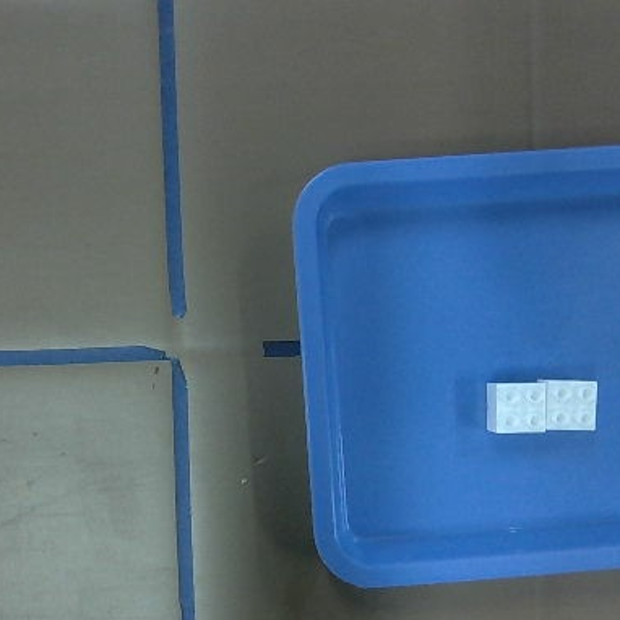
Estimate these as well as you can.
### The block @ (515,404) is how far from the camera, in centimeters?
Estimated at 48.5 centimeters.

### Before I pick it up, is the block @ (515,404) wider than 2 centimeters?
yes

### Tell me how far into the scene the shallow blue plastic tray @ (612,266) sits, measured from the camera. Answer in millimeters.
It's roughly 502 millimeters from the lens.

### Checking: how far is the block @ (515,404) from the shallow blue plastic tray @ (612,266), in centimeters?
I get 11.7 centimeters.

